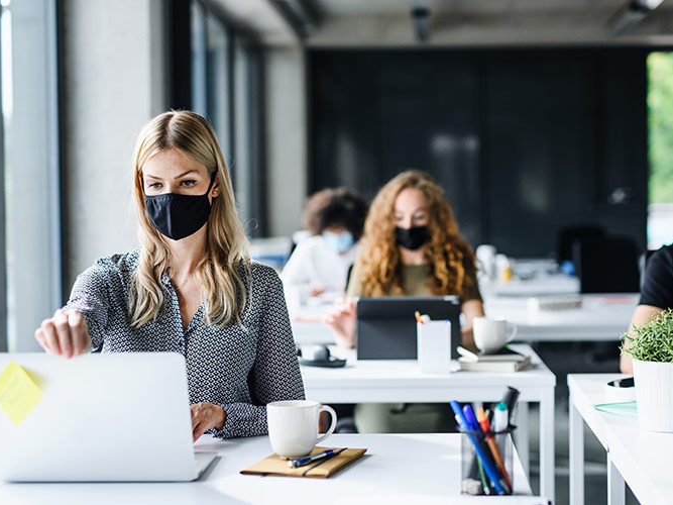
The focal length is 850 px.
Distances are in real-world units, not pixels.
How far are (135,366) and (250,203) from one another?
6.76m

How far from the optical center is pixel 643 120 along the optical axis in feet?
27.7

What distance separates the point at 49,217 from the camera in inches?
157

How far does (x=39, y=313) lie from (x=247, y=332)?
7.62 ft

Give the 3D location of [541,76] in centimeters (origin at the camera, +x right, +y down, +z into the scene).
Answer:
(209, -180, 855)

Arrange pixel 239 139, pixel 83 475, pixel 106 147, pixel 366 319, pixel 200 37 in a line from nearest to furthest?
1. pixel 83 475
2. pixel 366 319
3. pixel 106 147
4. pixel 200 37
5. pixel 239 139

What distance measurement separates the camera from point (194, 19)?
6.16 metres

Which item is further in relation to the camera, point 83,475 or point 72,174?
point 72,174

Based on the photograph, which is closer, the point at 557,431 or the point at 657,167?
the point at 557,431

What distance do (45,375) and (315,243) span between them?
3.59m

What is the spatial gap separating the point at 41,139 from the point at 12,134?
31cm

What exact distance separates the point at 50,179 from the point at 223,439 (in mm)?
2627

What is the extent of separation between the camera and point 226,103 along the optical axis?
7.21m

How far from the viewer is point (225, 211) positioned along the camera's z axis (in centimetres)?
194

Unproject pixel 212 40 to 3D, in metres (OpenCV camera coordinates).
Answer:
(-1.00, -1.71, 6.92)

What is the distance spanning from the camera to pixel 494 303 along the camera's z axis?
4236 mm

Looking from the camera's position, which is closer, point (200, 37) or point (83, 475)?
point (83, 475)

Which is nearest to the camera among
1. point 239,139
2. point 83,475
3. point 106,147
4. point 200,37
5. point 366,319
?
point 83,475

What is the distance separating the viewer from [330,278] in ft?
16.0

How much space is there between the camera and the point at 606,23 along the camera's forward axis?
818 centimetres

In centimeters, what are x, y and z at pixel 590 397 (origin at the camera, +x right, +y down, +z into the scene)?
(60, 34, 196)

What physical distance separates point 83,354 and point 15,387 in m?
0.11

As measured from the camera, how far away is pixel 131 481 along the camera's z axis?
4.71 ft
